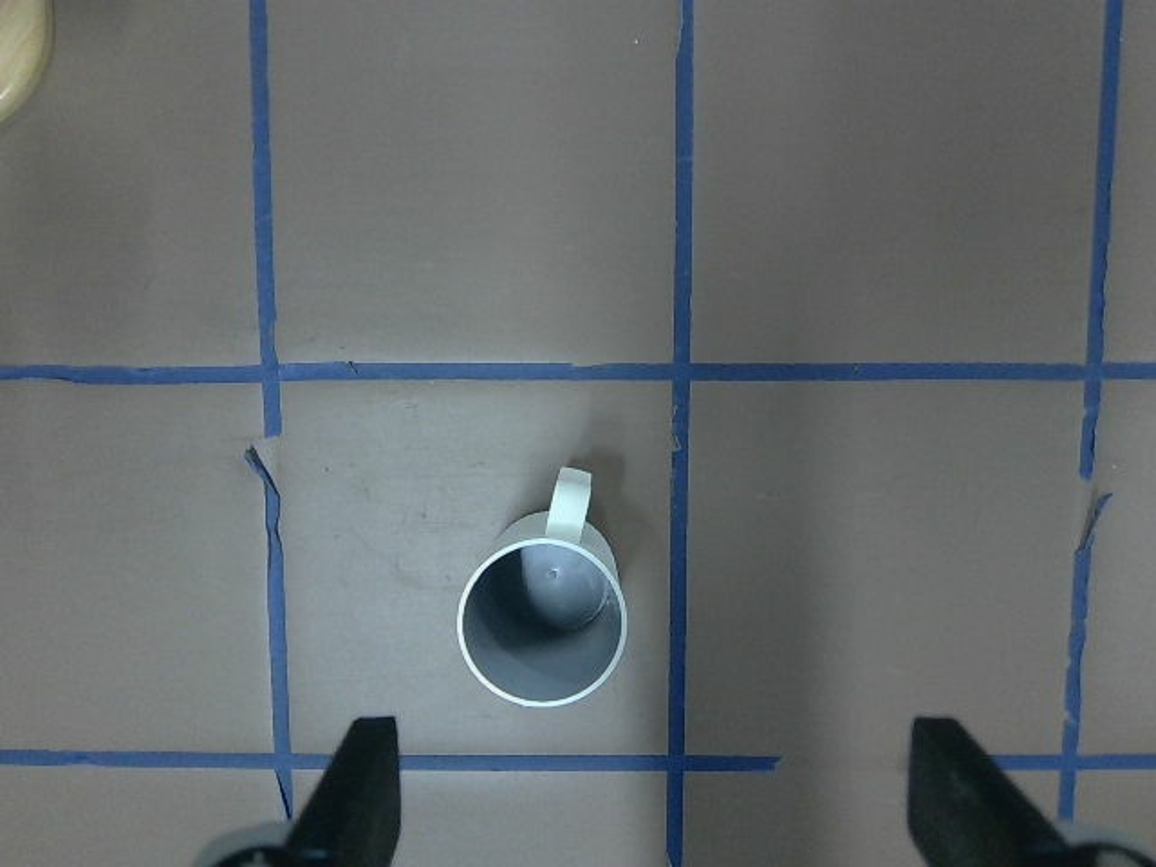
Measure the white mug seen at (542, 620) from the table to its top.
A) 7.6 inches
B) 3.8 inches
B
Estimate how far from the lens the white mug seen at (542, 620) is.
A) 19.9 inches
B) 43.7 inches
A
